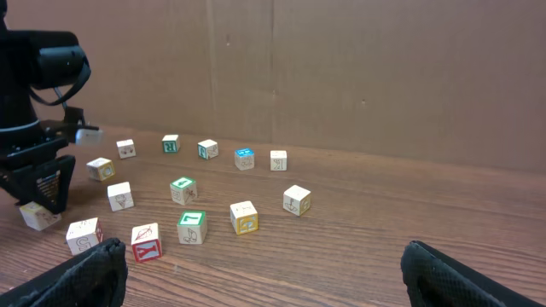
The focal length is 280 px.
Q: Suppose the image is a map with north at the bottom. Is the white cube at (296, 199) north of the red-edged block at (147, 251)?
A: no
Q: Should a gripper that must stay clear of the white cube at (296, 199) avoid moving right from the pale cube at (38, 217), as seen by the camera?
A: yes
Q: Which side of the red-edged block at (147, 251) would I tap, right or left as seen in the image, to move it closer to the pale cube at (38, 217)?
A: right
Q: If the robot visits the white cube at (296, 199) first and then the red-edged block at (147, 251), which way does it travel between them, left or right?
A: left
